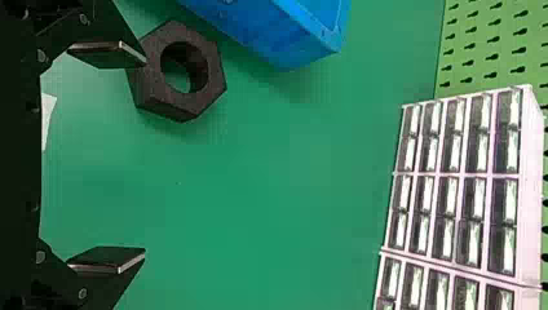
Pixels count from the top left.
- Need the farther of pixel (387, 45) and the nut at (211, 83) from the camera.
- Of pixel (387, 45) and the nut at (211, 83), the camera is farther from pixel (387, 45).
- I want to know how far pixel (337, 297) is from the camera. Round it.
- Pixel (337, 297) has a depth from the camera of 49 cm.
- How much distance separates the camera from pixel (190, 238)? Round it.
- The estimated depth of pixel (190, 238) from the camera is 32 cm.
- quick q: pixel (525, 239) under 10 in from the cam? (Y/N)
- N
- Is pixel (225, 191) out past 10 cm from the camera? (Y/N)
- Y
